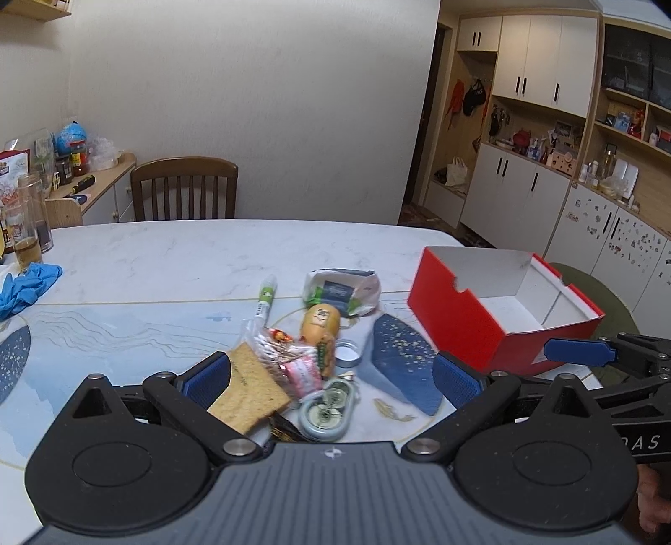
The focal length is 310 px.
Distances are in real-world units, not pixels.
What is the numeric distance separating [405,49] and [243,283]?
130.7 cm

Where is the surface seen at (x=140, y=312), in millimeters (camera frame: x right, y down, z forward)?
(-281, 47, 396)

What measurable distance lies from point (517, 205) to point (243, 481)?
8.338 feet

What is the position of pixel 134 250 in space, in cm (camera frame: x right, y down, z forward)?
(-38.9, -5.7, 52.7)

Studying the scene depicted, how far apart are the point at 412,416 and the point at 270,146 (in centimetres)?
119.3

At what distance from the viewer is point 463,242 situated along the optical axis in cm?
280.3

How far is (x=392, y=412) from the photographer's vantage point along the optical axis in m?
0.326

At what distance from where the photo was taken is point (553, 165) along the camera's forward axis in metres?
1.837

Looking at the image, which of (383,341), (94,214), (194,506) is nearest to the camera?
(194,506)

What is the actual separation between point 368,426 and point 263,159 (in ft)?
3.898

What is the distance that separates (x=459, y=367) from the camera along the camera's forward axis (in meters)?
0.109

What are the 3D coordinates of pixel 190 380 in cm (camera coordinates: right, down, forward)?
(-4.9, 3.5, 9.7)

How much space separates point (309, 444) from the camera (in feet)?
0.201

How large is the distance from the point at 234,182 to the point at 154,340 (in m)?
0.926

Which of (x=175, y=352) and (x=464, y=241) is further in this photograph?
(x=464, y=241)

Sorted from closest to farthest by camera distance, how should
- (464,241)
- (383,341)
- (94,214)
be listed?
1. (383,341)
2. (94,214)
3. (464,241)

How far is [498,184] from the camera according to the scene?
222.6cm

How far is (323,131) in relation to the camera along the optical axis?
1247 mm

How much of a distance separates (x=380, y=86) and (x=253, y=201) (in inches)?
30.26

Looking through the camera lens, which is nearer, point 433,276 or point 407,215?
point 433,276

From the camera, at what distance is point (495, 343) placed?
31.1 cm

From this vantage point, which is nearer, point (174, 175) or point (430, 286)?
point (430, 286)

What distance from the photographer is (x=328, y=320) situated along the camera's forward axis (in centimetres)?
38.2
